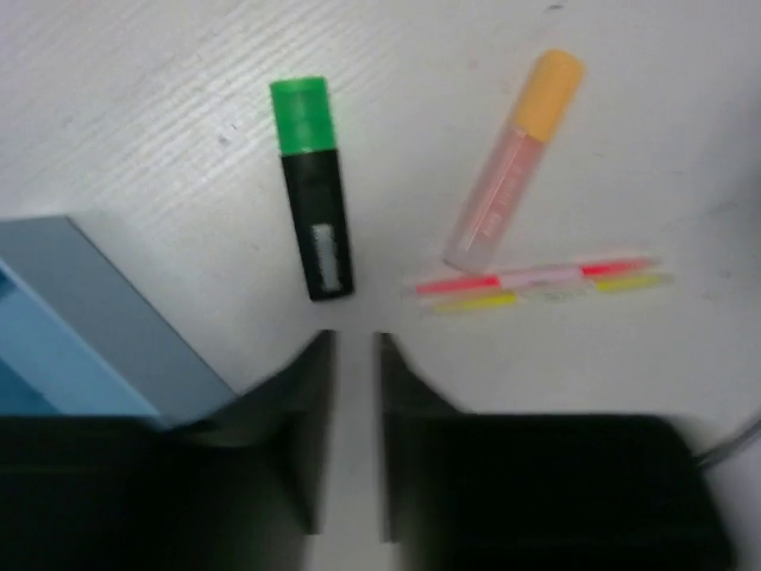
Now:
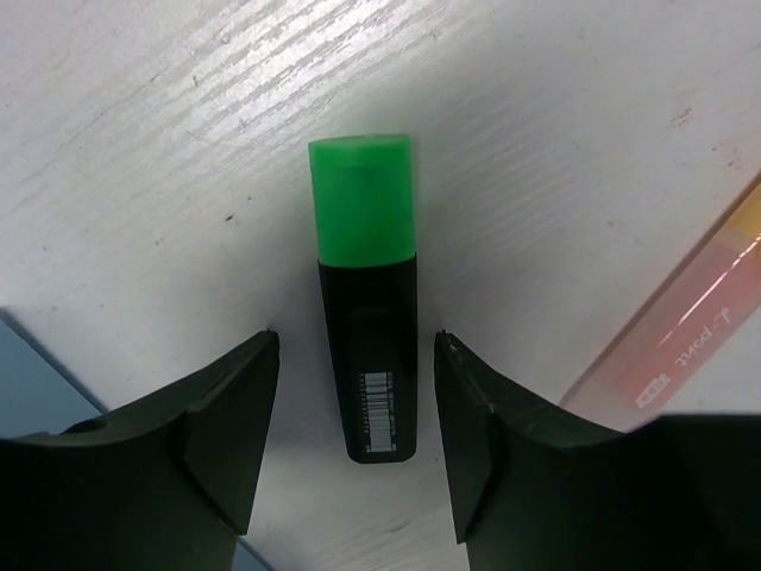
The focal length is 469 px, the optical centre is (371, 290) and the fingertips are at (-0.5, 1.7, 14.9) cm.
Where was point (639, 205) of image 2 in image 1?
[461, 117]
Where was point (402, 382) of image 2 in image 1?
[340, 232]
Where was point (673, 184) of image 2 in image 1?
[477, 104]
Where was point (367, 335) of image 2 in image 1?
[313, 197]
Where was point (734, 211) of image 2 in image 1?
[511, 115]
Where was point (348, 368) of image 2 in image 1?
[303, 221]
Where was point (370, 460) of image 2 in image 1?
[325, 297]
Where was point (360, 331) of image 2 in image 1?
[308, 194]
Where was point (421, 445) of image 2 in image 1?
[358, 293]
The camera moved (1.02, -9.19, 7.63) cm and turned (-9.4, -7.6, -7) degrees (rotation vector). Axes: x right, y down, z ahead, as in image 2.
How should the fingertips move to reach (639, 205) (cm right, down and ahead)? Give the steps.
Same point in image 1: (461, 117)
Lens distortion: small
With the camera's turn undone = (461, 117) rotated by (9.4, 7.6, 7) degrees = (566, 32)
Parallax in y = 32 − 205 = -173 px
Pixels from centre = 32 − 290 = -258 px
Depth = (focal length × move down − pixels from centre × move ahead) / parallax = (469 × (-9.19) − (-258) × 7.63) / (-173) = (-4310.11 − (-1968.54)) / (-173) = -2341.57 / (-173) = 13.5 cm
Right of the camera = (x − centre x) × depth / focal length = (639 − 371) × 13.5 / 469 = 7.7 cm
Down from the camera = (y − centre y) × depth / focal length = (205 − 290) × 13.5 / 469 = -2.4 cm
From the fingertips = (right, down, depth) − fingertips = (7.7, -2.4, 13.5) − (-0.5, 1.7, 14.9) = (8.2, -4.1, -1.4) cm
If I closed now, would that point be between the fingertips? no
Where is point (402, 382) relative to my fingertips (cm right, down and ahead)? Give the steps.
Same point in image 1: (340, 232)
Lens distortion: small
With the camera's turn undone = (340, 232) rotated by (9.4, 7.6, 7) degrees = (415, 152)
Parallax in y = 152 − 382 = -230 px
Pixels from centre = 152 − 290 = -138 px
Depth = (focal length × move down − pixels from centre × move ahead) / parallax = (469 × (-9.19) − (-138) × 7.63) / (-230) = (-4310.11 − (-1052.94)) / (-230) = -3257.17 / (-230) = 14.2 cm
Right of the camera = (x − centre x) × depth / focal length = (402 − 371) × 14.2 / 469 = 0.9 cm
Down from the camera = (y − centre y) × depth / focal length = (382 − 290) × 14.2 / 469 = 2.8 cm
From the fingertips = (right, down, depth) − fingertips = (0.9, 2.8, 14.2) − (-0.5, 1.7, 14.9) = (1.4, 1.1, -0.7) cm
If I closed now, would that point be between the fingertips? yes
